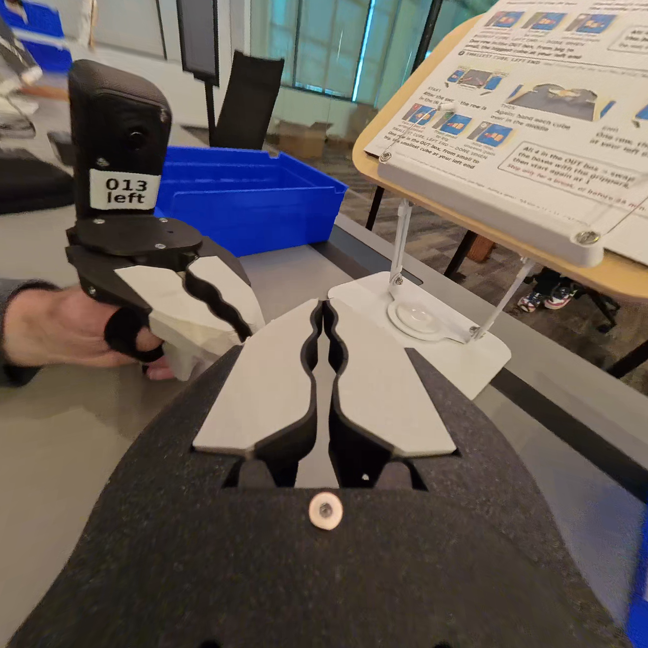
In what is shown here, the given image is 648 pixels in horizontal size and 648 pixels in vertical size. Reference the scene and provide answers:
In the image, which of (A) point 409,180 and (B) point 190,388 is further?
(A) point 409,180

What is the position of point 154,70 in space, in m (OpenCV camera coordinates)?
(-2.299, -3.432, 3.679)

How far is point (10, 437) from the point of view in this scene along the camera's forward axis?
18.8 centimetres

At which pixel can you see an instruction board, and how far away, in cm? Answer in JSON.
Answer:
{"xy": [525, 123], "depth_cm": 25.0}

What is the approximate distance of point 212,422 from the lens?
68 millimetres

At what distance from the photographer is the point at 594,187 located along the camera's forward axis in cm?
21.0

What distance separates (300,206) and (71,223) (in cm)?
34.3

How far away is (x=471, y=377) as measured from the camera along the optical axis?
0.312 m

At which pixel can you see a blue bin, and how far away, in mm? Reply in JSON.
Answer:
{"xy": [252, 217], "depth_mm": 386}

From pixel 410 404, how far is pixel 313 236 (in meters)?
0.459

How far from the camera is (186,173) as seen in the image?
18.75 inches

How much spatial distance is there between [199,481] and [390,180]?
12.64 inches

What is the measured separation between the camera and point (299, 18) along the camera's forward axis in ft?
13.744

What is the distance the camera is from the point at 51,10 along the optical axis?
55.40 inches

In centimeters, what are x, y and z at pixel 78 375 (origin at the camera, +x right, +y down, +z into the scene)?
(-20.9, 4.4, 23.1)

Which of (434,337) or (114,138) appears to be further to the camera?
(434,337)

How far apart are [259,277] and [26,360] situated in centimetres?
24.8

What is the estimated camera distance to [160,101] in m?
0.151

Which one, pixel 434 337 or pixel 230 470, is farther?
pixel 434 337
